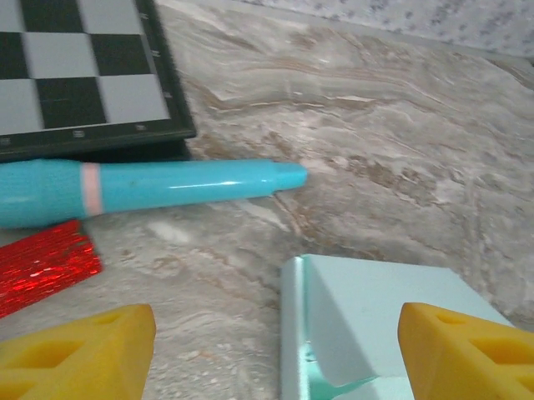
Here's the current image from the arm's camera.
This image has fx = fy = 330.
Increasing the gripper's distance from the teal pen seen at [43, 192] requires a lateral move to the right.
the on-screen vertical direction for getting the checkerboard seen at [88, 77] to the teal pen seen at [43, 192] is down
Decreasing the gripper's distance from the checkerboard seen at [88, 77] requires a lateral move to the left.
